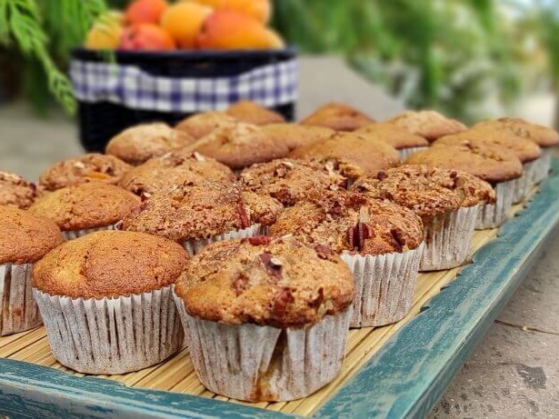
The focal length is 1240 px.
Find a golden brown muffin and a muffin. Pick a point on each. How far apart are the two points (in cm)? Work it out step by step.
Golden brown muffin: at (266, 283), depth ≈ 59.4 cm
Muffin: at (264, 316), depth ≈ 58.5 cm
Offset in the image plane ≈ 1.5 cm
Depth offset = 59.4 − 58.5 = 0.9 cm
Distance = √(offset in the image plane² + depth offset²) = √(1.5² + 0.9²) = 1.7 cm
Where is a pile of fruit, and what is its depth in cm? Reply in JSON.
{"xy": [191, 19], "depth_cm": 106.1}
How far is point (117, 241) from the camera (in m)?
0.653
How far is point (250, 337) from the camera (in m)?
0.591
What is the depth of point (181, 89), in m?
1.024
